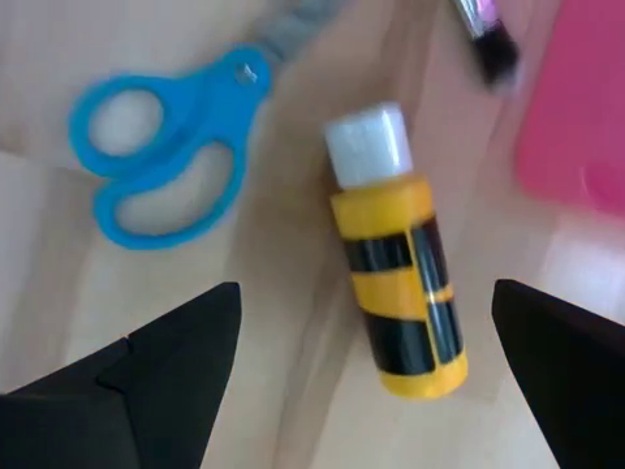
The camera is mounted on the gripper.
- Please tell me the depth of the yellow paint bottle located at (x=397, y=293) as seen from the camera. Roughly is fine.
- 14 cm
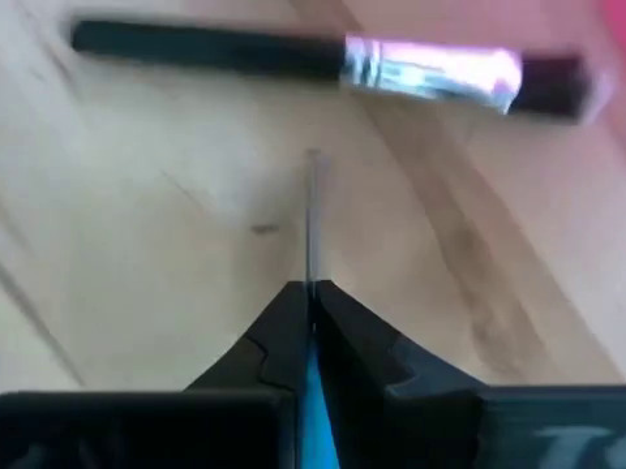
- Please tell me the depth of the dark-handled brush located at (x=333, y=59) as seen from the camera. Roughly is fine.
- 11 cm
